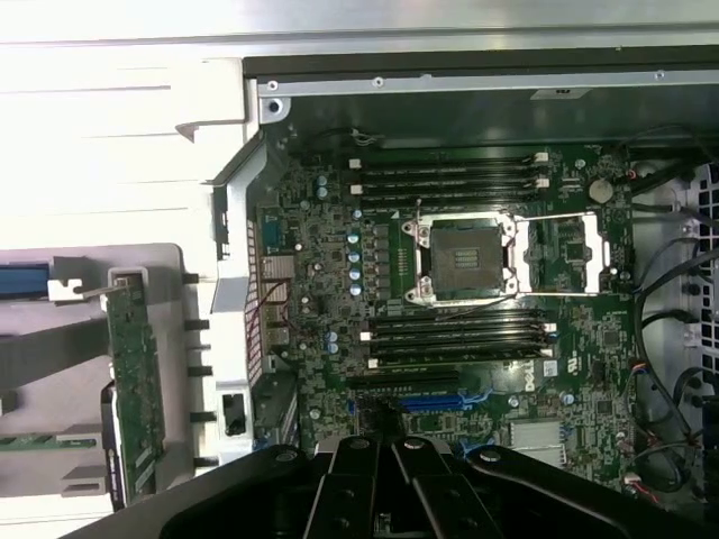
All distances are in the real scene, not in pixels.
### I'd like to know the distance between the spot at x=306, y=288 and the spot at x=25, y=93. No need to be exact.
29 centimetres.

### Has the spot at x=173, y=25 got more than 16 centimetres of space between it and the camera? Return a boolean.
True

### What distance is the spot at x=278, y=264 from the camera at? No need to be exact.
33 centimetres.

